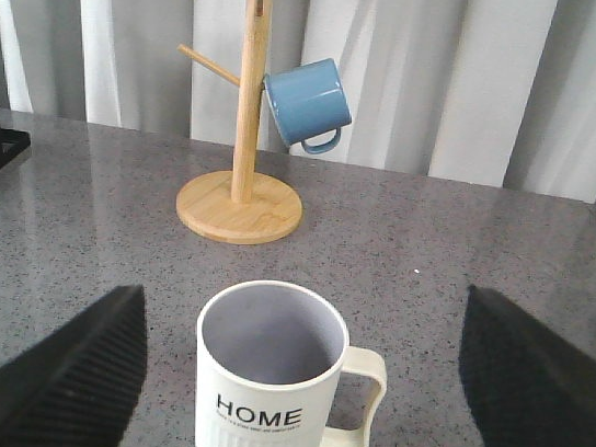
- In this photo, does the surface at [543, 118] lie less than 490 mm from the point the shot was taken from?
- No.
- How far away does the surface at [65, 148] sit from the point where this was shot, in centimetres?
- 64.2 cm.
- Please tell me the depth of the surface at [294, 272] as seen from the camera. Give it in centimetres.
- 50.3 cm.
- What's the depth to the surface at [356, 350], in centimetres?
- 31.2 cm.
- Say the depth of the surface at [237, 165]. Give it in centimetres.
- 54.9 cm.
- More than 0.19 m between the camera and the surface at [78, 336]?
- No.
